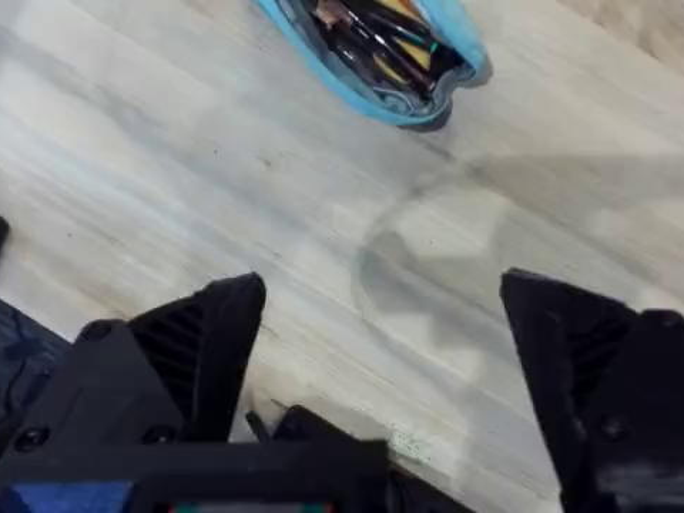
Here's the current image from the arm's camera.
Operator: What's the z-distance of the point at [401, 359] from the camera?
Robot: 435 mm.
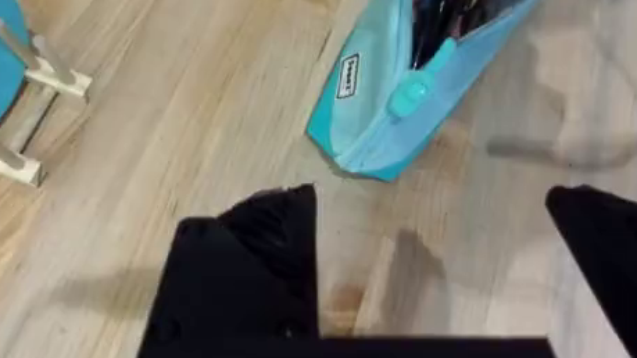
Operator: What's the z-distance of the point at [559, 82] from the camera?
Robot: 436 mm.
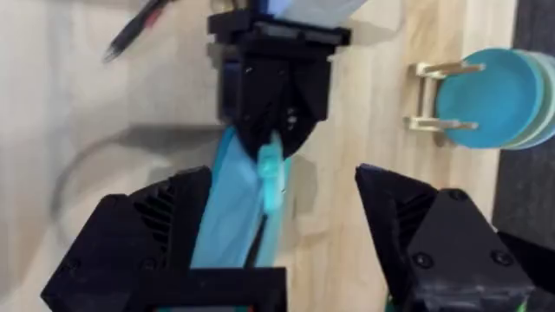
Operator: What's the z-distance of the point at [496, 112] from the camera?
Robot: 346 mm.
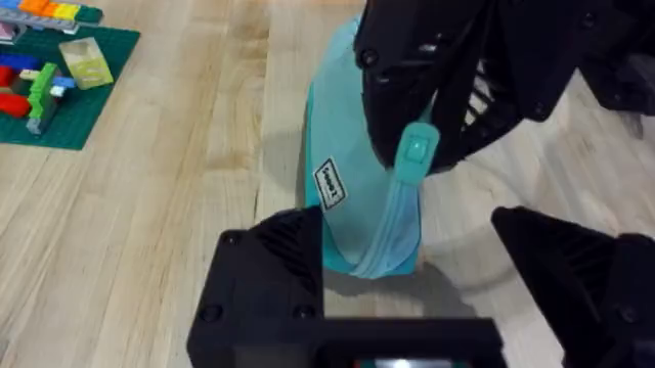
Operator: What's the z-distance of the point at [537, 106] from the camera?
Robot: 156 mm.
